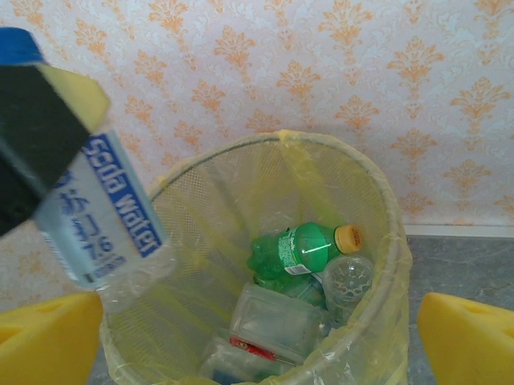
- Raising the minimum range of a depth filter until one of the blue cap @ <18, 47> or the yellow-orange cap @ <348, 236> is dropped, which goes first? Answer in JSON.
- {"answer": "the blue cap"}
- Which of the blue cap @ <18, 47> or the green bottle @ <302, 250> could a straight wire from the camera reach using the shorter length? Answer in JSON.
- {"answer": "the blue cap"}
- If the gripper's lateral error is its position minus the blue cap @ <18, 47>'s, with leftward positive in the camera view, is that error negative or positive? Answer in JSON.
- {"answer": "negative"}
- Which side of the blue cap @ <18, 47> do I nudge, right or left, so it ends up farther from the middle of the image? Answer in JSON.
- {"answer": "right"}
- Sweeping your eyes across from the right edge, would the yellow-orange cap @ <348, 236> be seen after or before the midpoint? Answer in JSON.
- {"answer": "before"}
